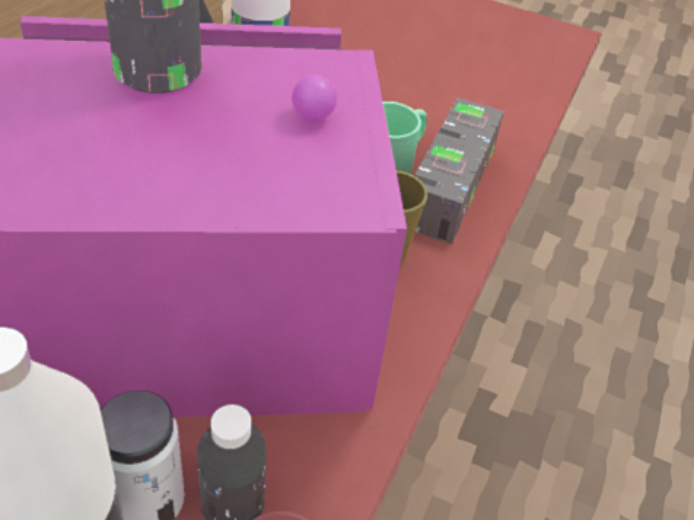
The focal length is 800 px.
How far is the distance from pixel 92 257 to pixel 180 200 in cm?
7.7

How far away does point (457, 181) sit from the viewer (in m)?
0.934

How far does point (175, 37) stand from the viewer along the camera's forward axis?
66.8 cm

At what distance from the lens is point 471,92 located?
118.7 cm

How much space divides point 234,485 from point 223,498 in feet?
0.075

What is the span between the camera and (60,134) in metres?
0.657

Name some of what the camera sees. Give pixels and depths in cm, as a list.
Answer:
- bottle [40, 491]: 46.0 cm

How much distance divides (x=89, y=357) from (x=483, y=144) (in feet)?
1.766

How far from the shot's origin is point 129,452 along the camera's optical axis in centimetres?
60.1

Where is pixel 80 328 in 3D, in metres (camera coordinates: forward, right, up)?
(0.663, -0.217, -0.055)

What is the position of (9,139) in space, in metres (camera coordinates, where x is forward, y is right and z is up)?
(0.648, -0.273, 0.099)

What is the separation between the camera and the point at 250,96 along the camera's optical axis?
71.6cm

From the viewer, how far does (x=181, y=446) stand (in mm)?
748

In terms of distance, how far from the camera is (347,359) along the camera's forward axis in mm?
724
